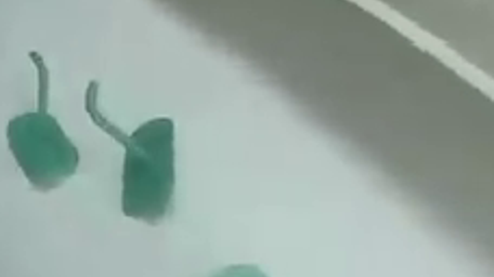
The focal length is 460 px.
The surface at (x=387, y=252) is 0.0 cm above the tabletop.
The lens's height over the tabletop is 15.6 cm.
